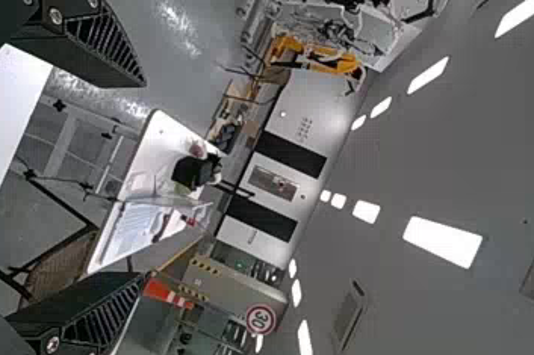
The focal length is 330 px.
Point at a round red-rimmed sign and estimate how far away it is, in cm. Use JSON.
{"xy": [260, 314], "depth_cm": 501.5}
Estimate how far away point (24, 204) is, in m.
1.71
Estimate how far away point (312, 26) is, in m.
4.02
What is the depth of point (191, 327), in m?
10.22
